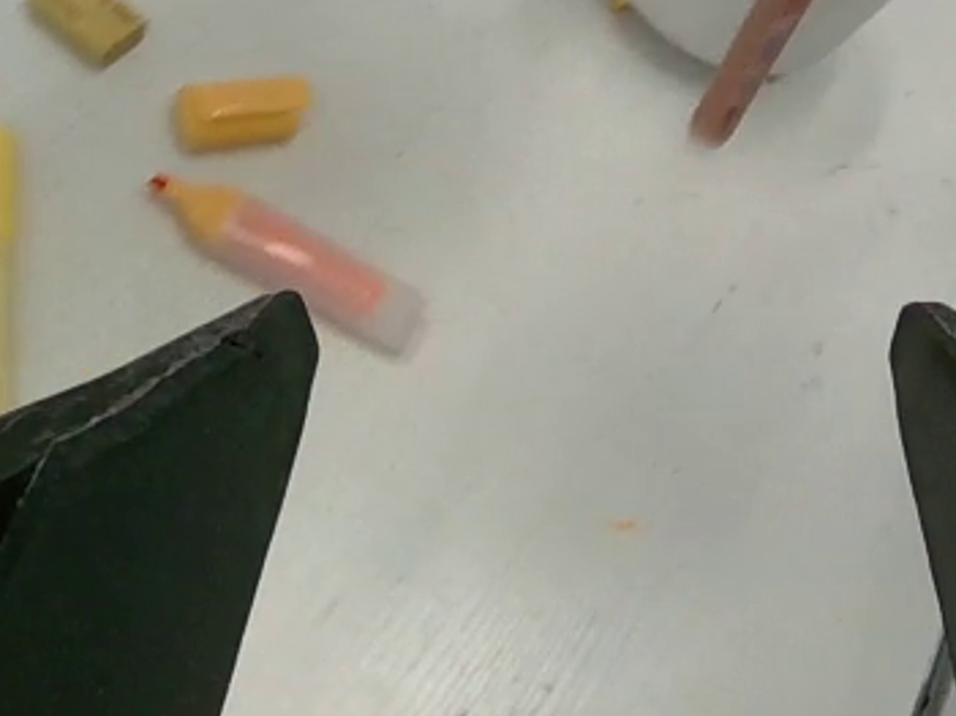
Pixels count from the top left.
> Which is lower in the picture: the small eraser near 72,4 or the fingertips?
the fingertips
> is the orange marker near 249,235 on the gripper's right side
no
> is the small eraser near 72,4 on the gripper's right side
no
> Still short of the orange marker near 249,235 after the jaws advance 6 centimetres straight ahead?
yes
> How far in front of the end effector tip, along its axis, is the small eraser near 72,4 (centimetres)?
20.8 centimetres
